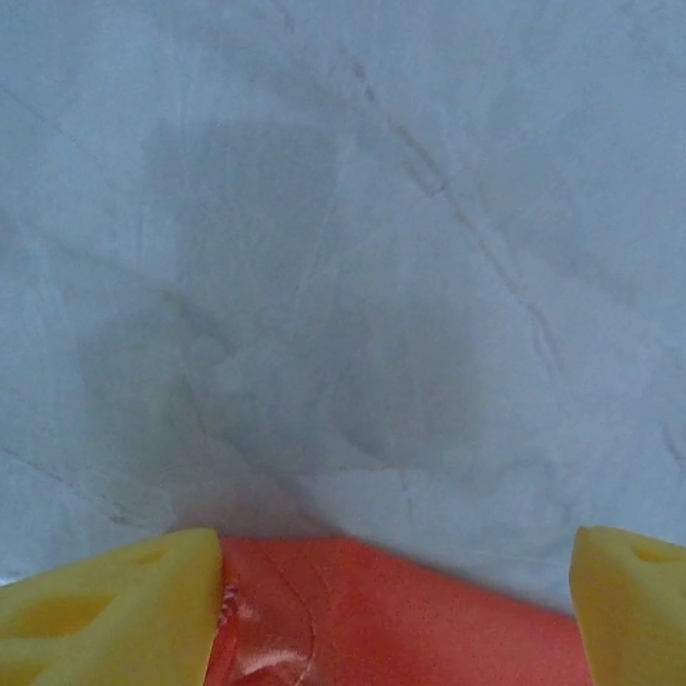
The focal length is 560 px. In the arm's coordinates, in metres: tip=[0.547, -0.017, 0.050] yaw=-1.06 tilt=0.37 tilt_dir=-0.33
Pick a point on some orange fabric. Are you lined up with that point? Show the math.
Orange fabric: at (325, 610)
Where the gripper would land: (365, 495)
Offset right in the image ≈ -0.009 m
Offset up in the image ≈ -0.019 m
Image right, in the arm's axes = (cos(yaw), sin(yaw)) = (cos(-1.06), sin(-1.06)) = (0.489, -0.872)
Image up, in the arm's axes = (-sin(yaw), cos(yaw)) = (0.872, 0.489)
Move = offset right × image right + offset up × image up = -0.009 × (0.489, -0.872) + (-0.019) × (0.872, 0.489) = (-0.021, -0.001) m
Goal = tip + move = (0.547, -0.017) + (-0.021, -0.001) = (0.526, -0.018) m
Length of the move = √((-0.021)² + (-0.001)²) = 0.021 m
Lined up (within 0.02 m)? 0.021 ≥ 0.02, so no
